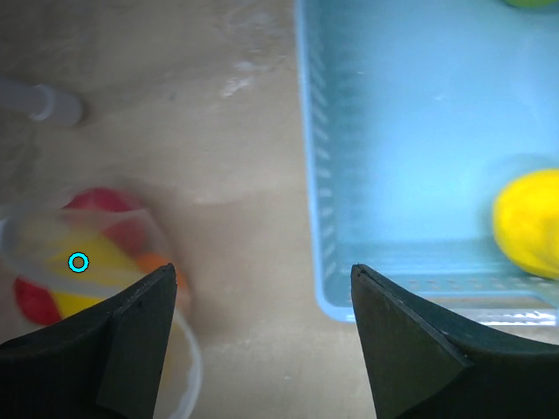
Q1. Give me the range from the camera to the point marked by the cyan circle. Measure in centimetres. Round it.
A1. roughly 27 centimetres

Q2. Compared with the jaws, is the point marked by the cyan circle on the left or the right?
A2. left

